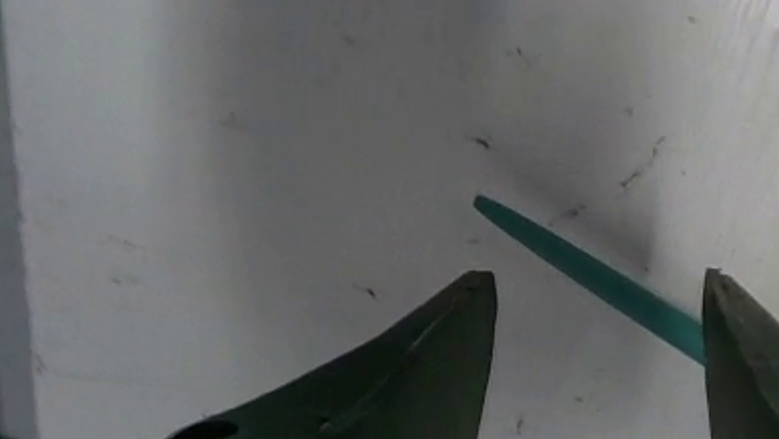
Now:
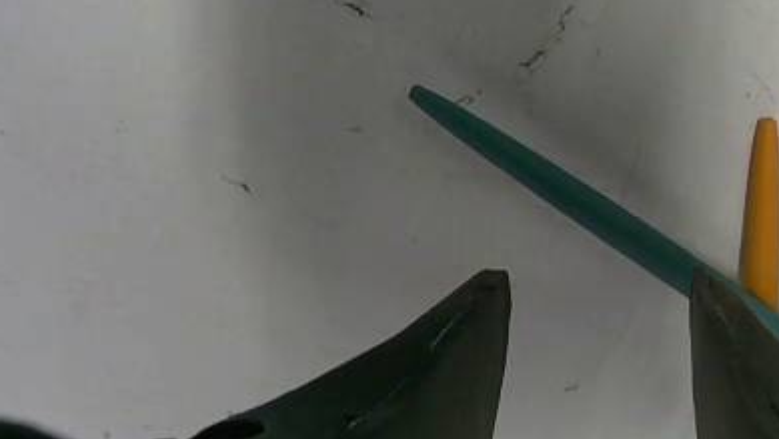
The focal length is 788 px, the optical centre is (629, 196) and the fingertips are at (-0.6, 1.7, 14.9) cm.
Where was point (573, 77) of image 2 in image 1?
[661, 192]
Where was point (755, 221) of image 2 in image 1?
out of view
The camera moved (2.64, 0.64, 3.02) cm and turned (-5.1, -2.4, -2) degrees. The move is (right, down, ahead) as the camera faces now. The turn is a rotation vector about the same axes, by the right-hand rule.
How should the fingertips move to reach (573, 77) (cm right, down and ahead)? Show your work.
Match in image 1: (661, 192)
Lens distortion: small
With the camera's turn undone = (661, 192) rotated by (5.1, 2.4, 2) degrees = (696, 123)
Disparity in x = 696 - 573 = 123 px
Pixels from centre = 696 - 629 = 67 px
Depth = (focal length · move right - pixels from centre · move ahead) / disparity = (788 · 2.64 - 67 · 3.02) / 123 = (2080.32 - 202.34) / 123 = 1877.98 / 123 = 15.3 cm
Right of the camera = (x - centre x) · depth / focal length = (573 - 629) · 15.3 / 788 = -1.1 cm
Down from the camera = (y - centre y) · depth / focal length = (77 - 196) · 15.3 / 788 = -2.3 cm
From the fingertips = (right, down, depth) - fingertips = (-1.1, -2.3, 15.3) - (-0.6, 1.7, 14.9) = (-0.5, -4.0, 0.4) cm
Between the fingers? no
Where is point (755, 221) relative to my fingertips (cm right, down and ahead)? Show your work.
Match in image 1: out of view, so can't triangulate
Depth by eye ≈ 16.4 cm
Right of the camera = (x - centre x) · depth / focal length = (755 - 629) · 16.4 / 788 = 2.6 cm
Down from the camera = (y - centre y) · depth / focal length = (221 - 196) · 16.4 / 788 = 0.5 cm
From the fingertips = (right, down, depth) - fingertips = (2.6, 0.5, 16.4) - (-0.6, 1.7, 14.9) = (3.2, -1.2, 1.5) cm
Between the fingers? no
